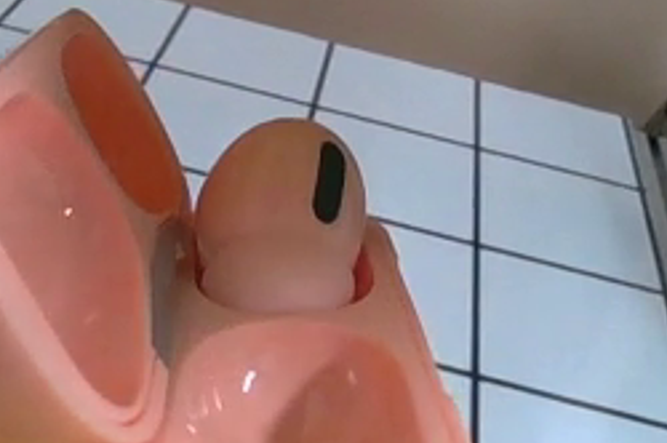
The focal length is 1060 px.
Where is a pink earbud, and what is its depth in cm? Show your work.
Location: (281, 206)
Edges: (196, 216), (364, 216)
Size in the image = 364 - 196 = 168 px
Actual size ≈ 1.4 cm
Distance from the camera = focal length × actual size / size in the image = 1060 × 1.4 / 168 = 8.8 cm
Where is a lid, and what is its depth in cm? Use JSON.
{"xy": [4, 257], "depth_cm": 5.2}
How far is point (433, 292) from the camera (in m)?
0.507
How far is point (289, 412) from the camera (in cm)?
7.0
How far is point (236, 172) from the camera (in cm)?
8.7
